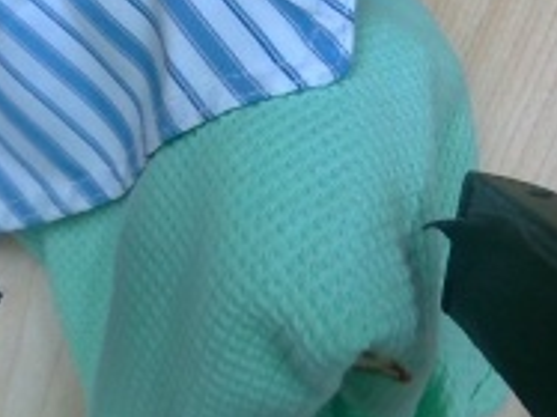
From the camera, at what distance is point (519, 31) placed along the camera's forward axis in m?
0.180

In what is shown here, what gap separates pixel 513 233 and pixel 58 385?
0.394ft

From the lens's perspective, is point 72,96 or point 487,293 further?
point 72,96

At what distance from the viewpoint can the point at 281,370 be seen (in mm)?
104

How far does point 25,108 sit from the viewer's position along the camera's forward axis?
0.481 ft

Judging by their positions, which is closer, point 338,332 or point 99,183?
point 338,332

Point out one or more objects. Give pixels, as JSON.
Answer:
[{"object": "mint-green waffle-knit cloth", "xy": [254, 311]}, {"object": "blue-and-white striped cloth", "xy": [165, 28]}]

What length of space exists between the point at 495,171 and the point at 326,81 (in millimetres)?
90

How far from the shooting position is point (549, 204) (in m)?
0.096

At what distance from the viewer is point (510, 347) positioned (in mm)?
95

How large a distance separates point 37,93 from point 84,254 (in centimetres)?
4.0

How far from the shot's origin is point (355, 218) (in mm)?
105

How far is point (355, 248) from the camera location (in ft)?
0.340

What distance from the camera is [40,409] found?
0.529ft

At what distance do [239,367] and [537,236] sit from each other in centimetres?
4.7

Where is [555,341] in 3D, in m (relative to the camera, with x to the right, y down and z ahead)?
(0.034, 0.017, 0.087)

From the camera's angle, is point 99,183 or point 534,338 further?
point 99,183

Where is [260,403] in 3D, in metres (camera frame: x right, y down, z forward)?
(-0.003, 0.032, 0.107)
